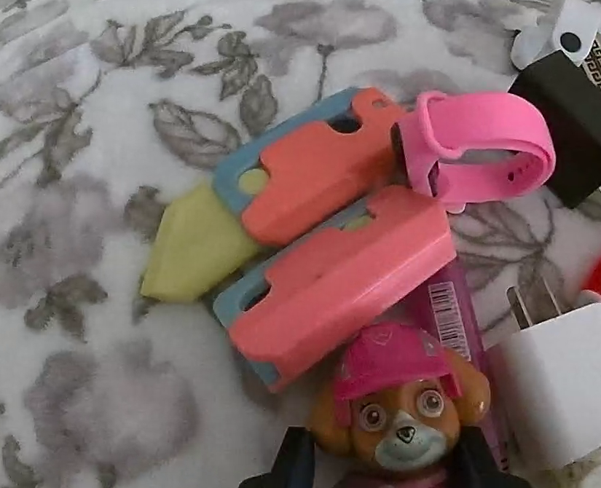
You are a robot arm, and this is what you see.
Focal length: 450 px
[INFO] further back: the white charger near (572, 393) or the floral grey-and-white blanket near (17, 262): the floral grey-and-white blanket
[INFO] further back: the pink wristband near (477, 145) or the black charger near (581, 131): the black charger
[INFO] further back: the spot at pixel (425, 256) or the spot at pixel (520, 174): the spot at pixel (520, 174)
